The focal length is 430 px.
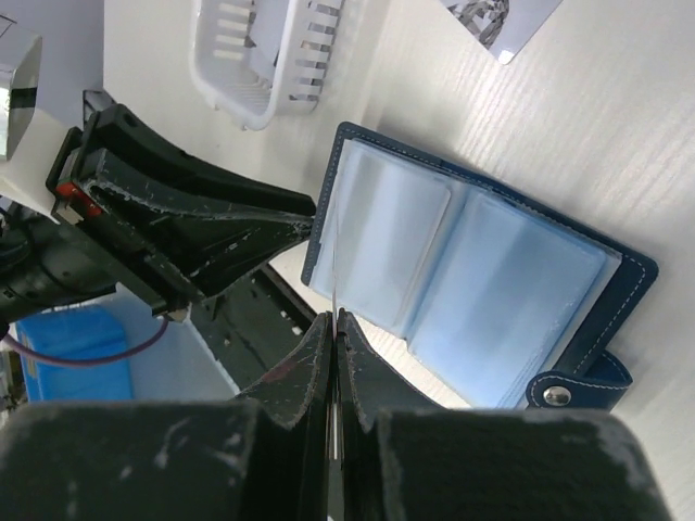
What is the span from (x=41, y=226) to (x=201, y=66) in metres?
0.147

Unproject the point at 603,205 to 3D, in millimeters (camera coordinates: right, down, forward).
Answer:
(101, -23, 166)

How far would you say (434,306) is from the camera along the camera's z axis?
21.8 centimetres

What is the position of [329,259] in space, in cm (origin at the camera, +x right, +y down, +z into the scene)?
(-1.0, -0.2, 24.6)

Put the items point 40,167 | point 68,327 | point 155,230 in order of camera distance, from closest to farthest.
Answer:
point 40,167, point 155,230, point 68,327

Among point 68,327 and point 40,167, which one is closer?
point 40,167

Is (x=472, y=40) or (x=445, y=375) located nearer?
(x=472, y=40)

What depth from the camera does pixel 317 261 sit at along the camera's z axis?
0.251m

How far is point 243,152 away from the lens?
13.20 inches

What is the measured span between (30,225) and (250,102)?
139 millimetres

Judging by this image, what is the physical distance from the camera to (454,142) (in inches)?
8.14

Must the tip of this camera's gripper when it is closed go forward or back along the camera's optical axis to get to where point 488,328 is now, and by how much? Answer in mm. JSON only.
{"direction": "forward", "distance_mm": 51}

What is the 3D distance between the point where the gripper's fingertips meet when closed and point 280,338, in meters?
0.203

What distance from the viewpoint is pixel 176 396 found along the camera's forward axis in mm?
526

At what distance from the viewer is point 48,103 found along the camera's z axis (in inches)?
22.47

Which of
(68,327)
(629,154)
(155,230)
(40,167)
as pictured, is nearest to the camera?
(629,154)

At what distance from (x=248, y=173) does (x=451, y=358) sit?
0.706ft

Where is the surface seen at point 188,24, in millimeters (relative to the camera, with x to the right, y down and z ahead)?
(-137, -207, 363)

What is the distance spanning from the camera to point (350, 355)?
0.332 ft

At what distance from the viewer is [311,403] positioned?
0.236ft

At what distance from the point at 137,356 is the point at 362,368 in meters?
0.603

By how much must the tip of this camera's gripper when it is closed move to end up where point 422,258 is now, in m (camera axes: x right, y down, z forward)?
(0.042, -0.023, 0.067)

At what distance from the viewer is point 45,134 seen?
0.198 meters

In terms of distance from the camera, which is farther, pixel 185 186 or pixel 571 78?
pixel 185 186

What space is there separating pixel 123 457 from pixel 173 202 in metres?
0.198

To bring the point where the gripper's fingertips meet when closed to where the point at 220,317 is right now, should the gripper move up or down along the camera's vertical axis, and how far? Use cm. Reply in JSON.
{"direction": "down", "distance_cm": 3.0}

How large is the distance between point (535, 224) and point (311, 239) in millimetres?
126
